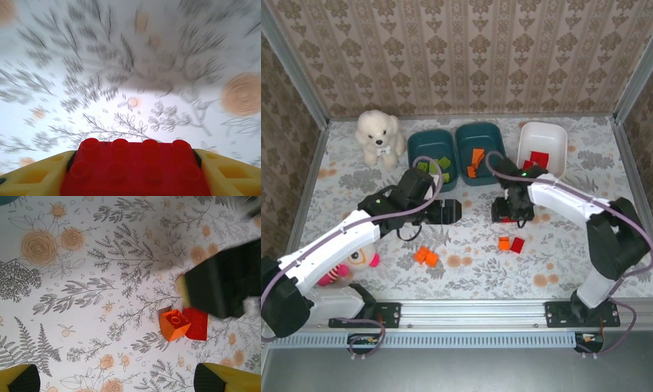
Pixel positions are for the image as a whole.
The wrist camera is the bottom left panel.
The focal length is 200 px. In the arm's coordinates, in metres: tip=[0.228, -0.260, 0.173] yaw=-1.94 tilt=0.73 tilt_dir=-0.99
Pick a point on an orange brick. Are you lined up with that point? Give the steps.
Orange brick: pixel (175, 324)
Where the gripper would land if lowered vertically: (53, 344)
Gap right in the image ≈ 0.164 m
Gap up in the image ≈ 0.019 m
Image right, in the arm's axes = (cos(yaw), sin(yaw)) = (cos(-1.94), sin(-1.94)) = (-0.361, -0.933)
Image up, in the arm's axes = (-sin(yaw), cos(yaw)) = (0.933, -0.361)
Move = gap right × image right + gap up × image up = 0.164 × (-0.361, -0.933) + 0.019 × (0.933, -0.361) = (-0.041, -0.160) m
Target = tip + move = (0.228, -0.260) + (-0.041, -0.160) = (0.187, -0.420) m
Length of the move = √((-0.041)² + (-0.160)²) = 0.165 m
Lined up (within 0.02 m)? 0.165 ≥ 0.02, so no
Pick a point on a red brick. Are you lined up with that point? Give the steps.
Red brick: pixel (197, 324)
Where the gripper would land if lowered vertically: (53, 344)
Gap right in the image ≈ 0.205 m
Gap up in the image ≈ 0.018 m
Image right, in the arm's axes = (cos(yaw), sin(yaw)) = (cos(-1.94), sin(-1.94)) = (-0.361, -0.933)
Image up, in the arm's axes = (-sin(yaw), cos(yaw)) = (0.933, -0.361)
Move = gap right × image right + gap up × image up = 0.205 × (-0.361, -0.933) + 0.018 × (0.933, -0.361) = (-0.057, -0.198) m
Target = tip + move = (0.228, -0.260) + (-0.057, -0.198) = (0.171, -0.458) m
Length of the move = √((-0.057)² + (-0.198)²) = 0.206 m
Lined up (within 0.02 m)? 0.206 ≥ 0.02, so no
